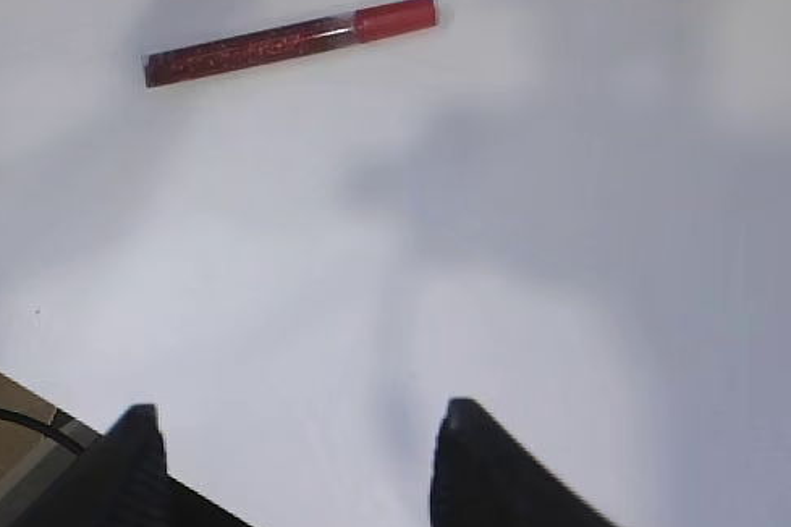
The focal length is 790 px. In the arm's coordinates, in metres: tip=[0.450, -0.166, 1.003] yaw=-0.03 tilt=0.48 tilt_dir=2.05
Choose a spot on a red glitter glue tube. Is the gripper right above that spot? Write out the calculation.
Red glitter glue tube: pixel (369, 25)
Where the gripper would land: (411, 314)
Offset right in the picture: about -0.018 m
Offset up in the picture: about 0.122 m
Picture right, in the arm's axes = (cos(yaw), sin(yaw)) = (cos(-0.03), sin(-0.03)) = (1.000, -0.030)
Picture up, in the arm's axes = (-sin(yaw), cos(yaw)) = (0.030, 1.000)
Move = offset right * picture right + offset up * picture up = -0.018 * (1.000, -0.030) + 0.122 * (0.030, 1.000) = (-0.014, 0.123) m
New position = tip + move = (0.450, -0.166) + (-0.014, 0.123) = (0.436, -0.043) m
Length of the move = sqrt((-0.014)^2 + 0.123^2) = 0.124 m
Lined up (within 0.02 m)? 0.124 >= 0.02, so no
